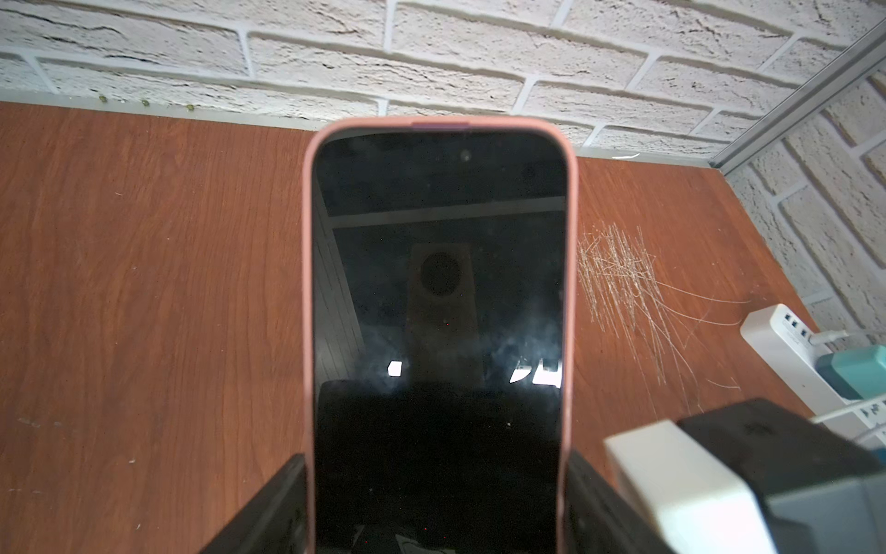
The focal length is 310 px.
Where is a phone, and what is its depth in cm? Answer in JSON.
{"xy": [438, 210], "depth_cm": 8.5}
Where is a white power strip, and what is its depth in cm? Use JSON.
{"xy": [776, 333], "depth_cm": 34.4}
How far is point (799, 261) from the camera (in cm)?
47.5
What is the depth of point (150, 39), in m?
0.279
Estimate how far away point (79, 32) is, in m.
0.268
